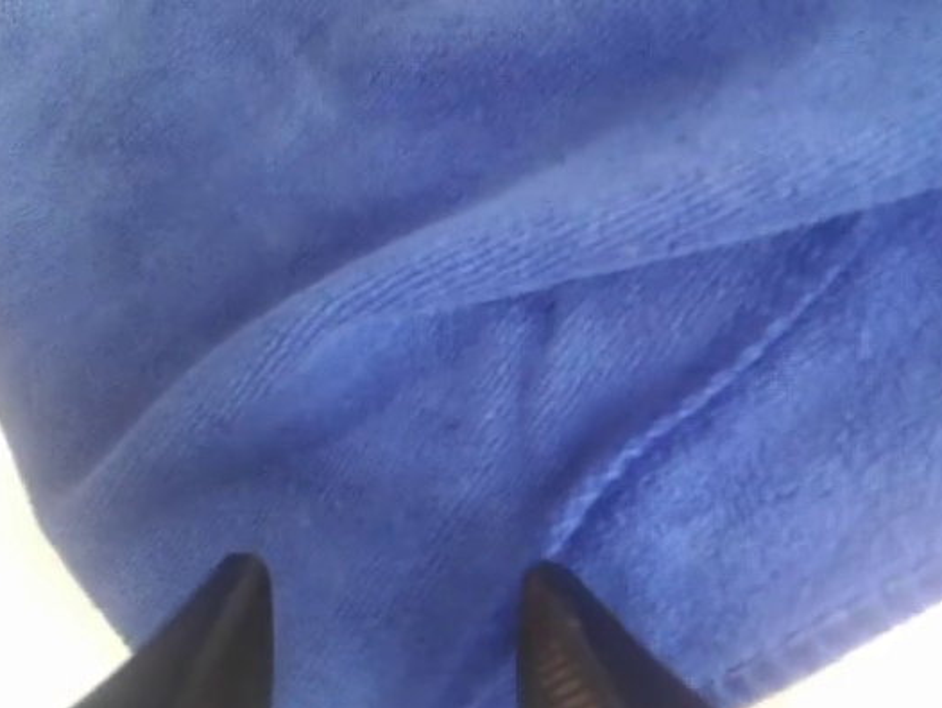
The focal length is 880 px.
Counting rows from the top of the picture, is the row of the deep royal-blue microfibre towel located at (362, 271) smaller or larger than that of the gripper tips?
smaller
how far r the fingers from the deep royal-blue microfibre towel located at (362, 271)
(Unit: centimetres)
4.8 cm
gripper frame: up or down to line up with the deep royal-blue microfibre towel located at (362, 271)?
up
